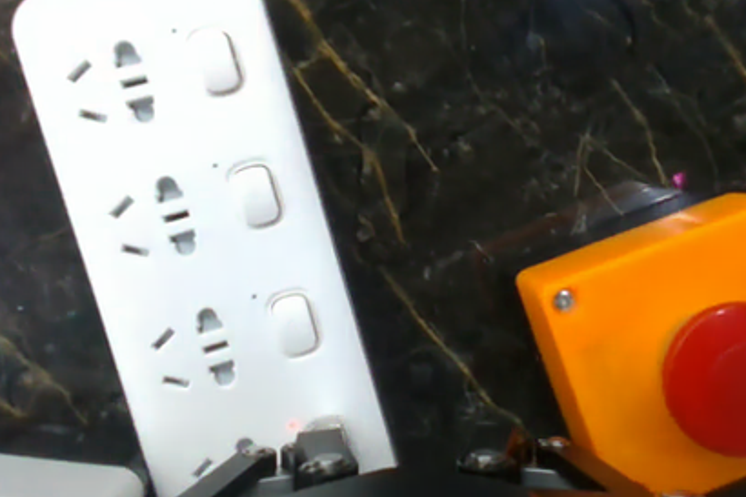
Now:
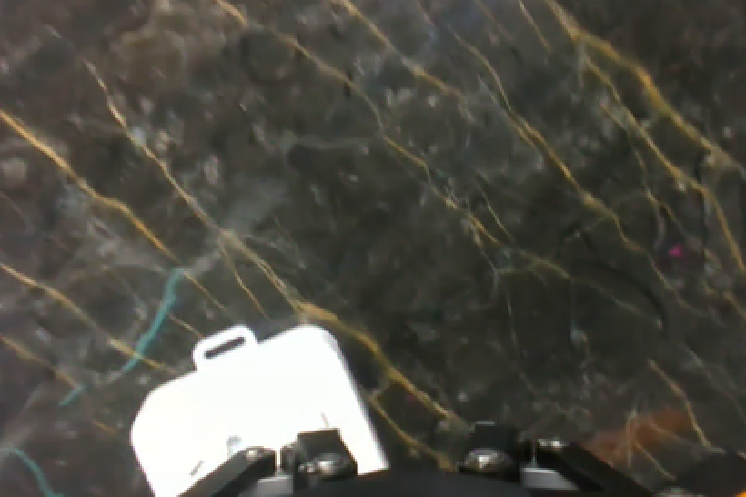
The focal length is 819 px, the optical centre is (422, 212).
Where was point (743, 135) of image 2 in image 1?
out of view
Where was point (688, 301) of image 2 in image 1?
[664, 19]
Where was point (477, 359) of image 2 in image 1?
[419, 46]
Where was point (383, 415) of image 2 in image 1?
[307, 93]
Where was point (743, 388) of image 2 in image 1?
[714, 127]
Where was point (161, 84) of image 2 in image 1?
out of view
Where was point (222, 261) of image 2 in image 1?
out of view
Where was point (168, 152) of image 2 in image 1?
out of view
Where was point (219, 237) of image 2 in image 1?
out of view
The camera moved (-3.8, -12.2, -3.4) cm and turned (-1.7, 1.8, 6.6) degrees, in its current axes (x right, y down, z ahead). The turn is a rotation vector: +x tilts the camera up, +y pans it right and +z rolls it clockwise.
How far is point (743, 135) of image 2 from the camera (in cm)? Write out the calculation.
Match in image 1: out of view, so can't triangulate
Estimated depth ~ 32.7 cm
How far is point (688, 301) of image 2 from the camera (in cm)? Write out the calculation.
Match in image 1: (664, 19)
Lens distortion: small
Corrected for the turn = (664, 19) rotated by (1.7, -1.8, -6.6) degrees = (613, -30)
Disparity in y = -30 - 301 = -331 px
Pixels from centre = -30 - 212 = -242 px
Depth = (focal length * move down - pixels from centre * move ahead) / disparity = (819 * (-12.2) - (-242) * (-3.4)) / (-331) = (-9991.8 - 822.8) / (-331) = -10814.6 / (-331) = 32.7 cm
